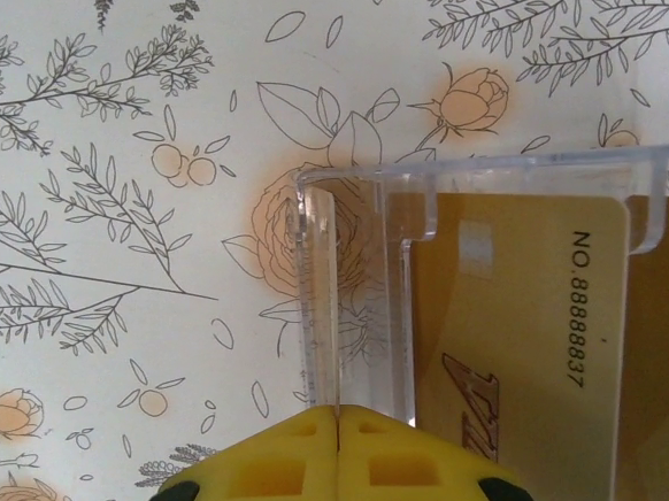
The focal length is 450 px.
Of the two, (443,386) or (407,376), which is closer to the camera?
(443,386)

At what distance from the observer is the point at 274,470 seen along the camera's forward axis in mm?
72

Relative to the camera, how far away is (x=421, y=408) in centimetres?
11.3

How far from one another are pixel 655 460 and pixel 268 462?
0.231 feet

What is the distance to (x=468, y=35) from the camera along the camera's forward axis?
4.84 inches

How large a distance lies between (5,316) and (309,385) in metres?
0.098

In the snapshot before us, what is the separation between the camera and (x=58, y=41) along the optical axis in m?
0.124

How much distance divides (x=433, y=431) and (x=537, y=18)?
0.368 ft

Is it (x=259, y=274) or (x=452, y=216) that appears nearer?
(x=452, y=216)

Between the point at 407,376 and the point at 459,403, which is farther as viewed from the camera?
the point at 407,376

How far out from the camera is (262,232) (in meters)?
0.133

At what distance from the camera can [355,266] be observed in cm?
13.1

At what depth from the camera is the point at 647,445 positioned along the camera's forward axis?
82mm

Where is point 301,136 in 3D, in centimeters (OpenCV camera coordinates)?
(-0.9, -3.2, 12.8)

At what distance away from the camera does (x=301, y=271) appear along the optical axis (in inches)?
5.31

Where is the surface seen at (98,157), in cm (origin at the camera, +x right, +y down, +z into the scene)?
(-6.9, -2.7, 12.9)

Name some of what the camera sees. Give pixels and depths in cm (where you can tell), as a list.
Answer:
- clear plastic stand [356, 212]
- golden credit card [512, 326]: 7.9 cm

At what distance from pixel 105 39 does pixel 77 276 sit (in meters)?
0.069
